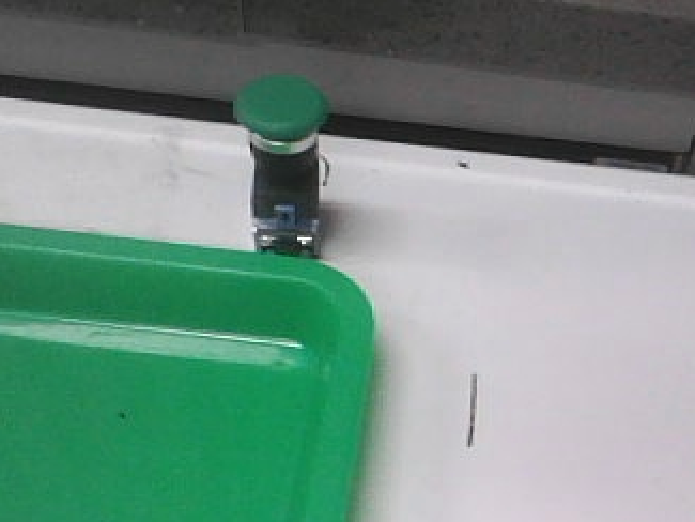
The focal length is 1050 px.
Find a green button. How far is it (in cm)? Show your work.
Pixel: (285, 108)
Opposite edges: (234, 108), (328, 108)
Size in the image = 328 - 234 = 94 px
True size ≈ 3.8 cm
Depth = focal length * true size / size in the image = 1050 * 3.8 / 94 = 42.4 cm
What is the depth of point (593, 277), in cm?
49.9
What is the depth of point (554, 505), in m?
0.41
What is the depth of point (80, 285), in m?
0.44
